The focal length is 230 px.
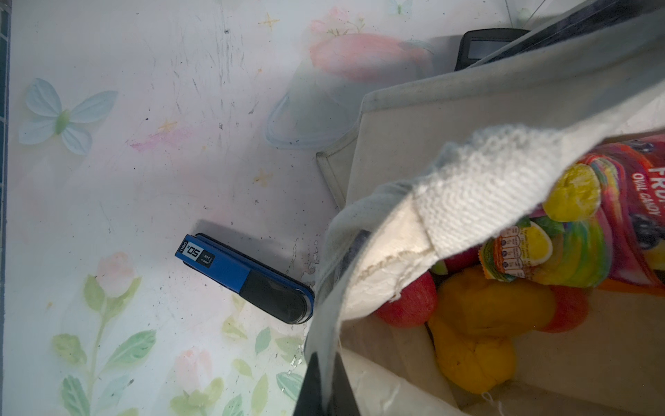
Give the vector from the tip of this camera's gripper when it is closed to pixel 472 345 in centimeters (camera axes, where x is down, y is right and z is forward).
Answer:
(4.4, 12.9, 10.6)

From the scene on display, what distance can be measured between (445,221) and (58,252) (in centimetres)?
39.1

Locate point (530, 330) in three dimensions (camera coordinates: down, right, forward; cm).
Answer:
(7.7, 16.8, 18.8)

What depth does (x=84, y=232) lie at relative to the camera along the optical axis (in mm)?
269

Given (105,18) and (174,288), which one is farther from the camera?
(105,18)

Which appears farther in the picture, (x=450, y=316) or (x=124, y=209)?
(x=124, y=209)

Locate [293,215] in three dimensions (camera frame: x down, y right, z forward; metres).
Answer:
(-0.014, -0.038, 0.288)

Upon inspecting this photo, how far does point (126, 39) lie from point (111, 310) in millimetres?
330

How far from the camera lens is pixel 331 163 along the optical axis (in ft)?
1.00

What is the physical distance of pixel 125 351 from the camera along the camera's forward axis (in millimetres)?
251

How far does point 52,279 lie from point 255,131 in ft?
0.90

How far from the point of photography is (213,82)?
31.3 cm

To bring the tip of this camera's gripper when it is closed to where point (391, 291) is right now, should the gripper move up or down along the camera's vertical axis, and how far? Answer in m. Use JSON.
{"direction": "up", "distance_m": 0.024}

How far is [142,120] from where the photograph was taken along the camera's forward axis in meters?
0.30

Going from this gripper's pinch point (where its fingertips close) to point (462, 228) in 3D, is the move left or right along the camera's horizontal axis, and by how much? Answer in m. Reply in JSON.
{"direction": "right", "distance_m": 0.040}

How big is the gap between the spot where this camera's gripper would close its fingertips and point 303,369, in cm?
19.0

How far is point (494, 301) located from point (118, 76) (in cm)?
48.9

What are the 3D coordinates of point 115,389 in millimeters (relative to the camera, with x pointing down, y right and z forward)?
(158, -220, 244)

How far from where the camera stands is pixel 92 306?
0.841 feet

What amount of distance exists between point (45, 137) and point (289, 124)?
296mm

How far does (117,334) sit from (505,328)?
379 millimetres

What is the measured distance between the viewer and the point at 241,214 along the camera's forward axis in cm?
28.4

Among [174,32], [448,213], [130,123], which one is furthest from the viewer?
[174,32]

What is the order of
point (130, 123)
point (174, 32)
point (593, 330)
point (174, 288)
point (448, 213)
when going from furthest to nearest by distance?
point (174, 32) → point (130, 123) → point (174, 288) → point (593, 330) → point (448, 213)

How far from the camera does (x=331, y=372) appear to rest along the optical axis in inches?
2.98

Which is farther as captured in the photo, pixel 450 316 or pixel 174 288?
pixel 174 288

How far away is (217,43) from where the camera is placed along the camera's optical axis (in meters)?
0.32
